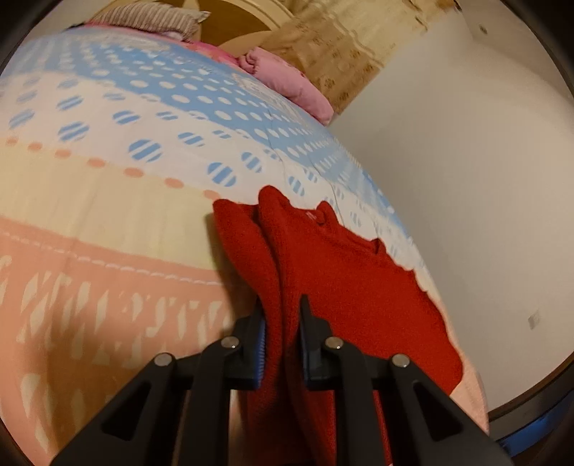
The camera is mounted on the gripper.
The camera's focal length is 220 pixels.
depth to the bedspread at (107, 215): 10cm
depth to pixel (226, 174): 19cm
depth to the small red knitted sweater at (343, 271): 21cm
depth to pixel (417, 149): 130cm
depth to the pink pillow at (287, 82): 86cm
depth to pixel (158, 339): 9cm
